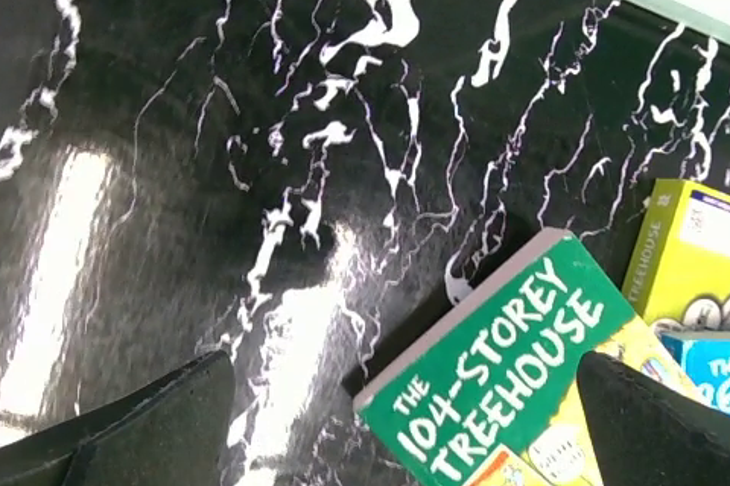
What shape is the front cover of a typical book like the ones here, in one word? Rectangular
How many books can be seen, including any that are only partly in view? Three books
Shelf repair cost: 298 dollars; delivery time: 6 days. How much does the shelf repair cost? The shelf repair costs 298 dollars.
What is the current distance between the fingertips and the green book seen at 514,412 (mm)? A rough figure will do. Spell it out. One hundred forty-two millimetres
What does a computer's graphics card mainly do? A graphics card mainly processes and produces the images shown on a screen.
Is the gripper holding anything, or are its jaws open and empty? The gripper's jaws are open and don't appear to be holding anything.
